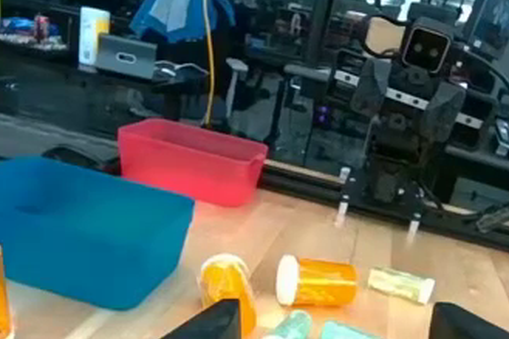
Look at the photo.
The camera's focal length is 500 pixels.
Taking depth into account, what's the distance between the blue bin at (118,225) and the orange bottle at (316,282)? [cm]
21.0 centimetres
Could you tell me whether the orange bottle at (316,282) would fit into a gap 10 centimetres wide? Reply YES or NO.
YES
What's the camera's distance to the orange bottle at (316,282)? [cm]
46.0 centimetres
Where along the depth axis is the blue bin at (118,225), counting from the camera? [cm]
50.6 centimetres
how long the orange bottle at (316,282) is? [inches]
3.0 inches
